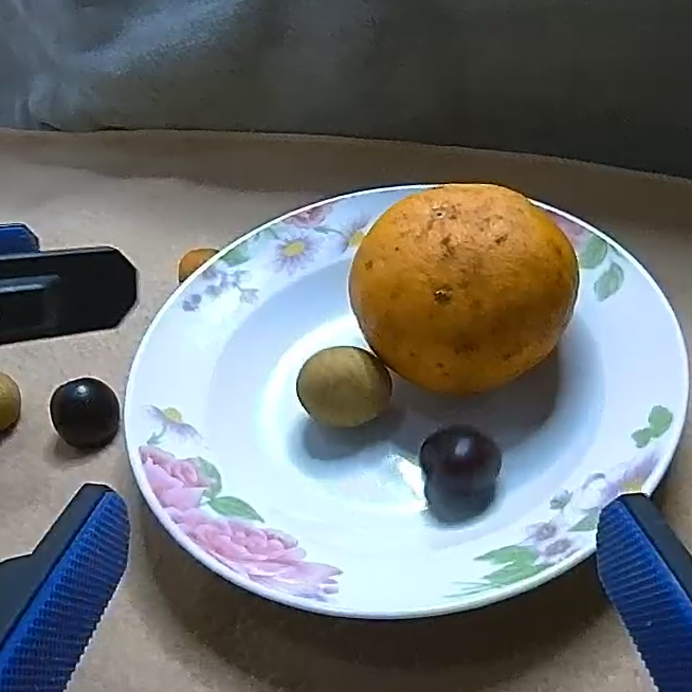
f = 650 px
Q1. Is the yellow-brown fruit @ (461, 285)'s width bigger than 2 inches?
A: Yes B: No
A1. A

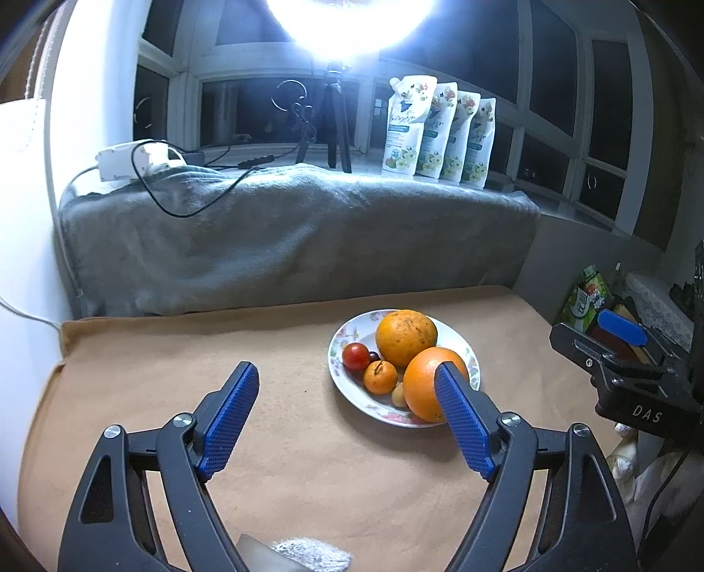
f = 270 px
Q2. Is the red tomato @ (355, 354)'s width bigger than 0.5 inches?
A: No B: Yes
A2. B

